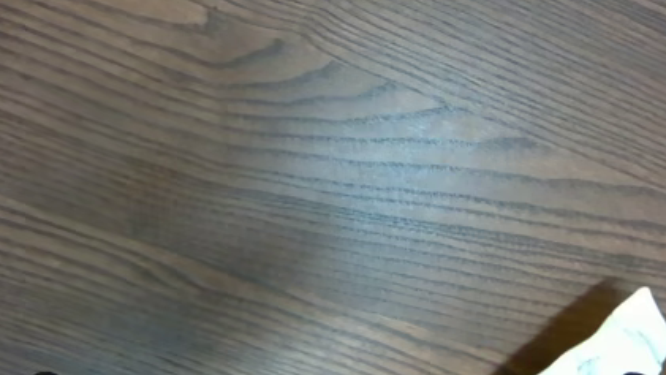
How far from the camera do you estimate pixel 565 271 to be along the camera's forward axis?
29.0 cm

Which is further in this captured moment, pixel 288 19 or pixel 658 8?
pixel 658 8

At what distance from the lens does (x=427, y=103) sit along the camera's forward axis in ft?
0.909

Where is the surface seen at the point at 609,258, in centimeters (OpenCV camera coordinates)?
(15.9, 4.1, 29.3)

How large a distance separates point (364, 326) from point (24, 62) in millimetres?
218

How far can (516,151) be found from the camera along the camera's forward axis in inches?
11.18

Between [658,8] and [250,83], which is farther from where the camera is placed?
[658,8]

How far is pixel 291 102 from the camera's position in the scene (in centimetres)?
26.9

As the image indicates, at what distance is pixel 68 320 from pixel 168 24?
159 millimetres

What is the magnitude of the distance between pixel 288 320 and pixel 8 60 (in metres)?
0.190

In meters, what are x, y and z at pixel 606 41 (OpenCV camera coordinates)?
(0.151, -0.080, 0.288)

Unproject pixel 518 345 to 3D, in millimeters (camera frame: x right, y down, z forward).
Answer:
(106, 91, 288)

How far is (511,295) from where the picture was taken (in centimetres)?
28.6

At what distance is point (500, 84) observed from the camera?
0.924ft

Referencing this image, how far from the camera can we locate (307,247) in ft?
0.892

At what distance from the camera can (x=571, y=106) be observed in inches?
11.29

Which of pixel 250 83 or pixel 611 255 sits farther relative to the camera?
pixel 611 255

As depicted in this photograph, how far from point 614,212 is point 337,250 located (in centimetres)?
16.1

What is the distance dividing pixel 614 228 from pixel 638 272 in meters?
0.031

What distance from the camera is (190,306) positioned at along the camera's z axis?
266 millimetres

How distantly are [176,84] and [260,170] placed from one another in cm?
6.0
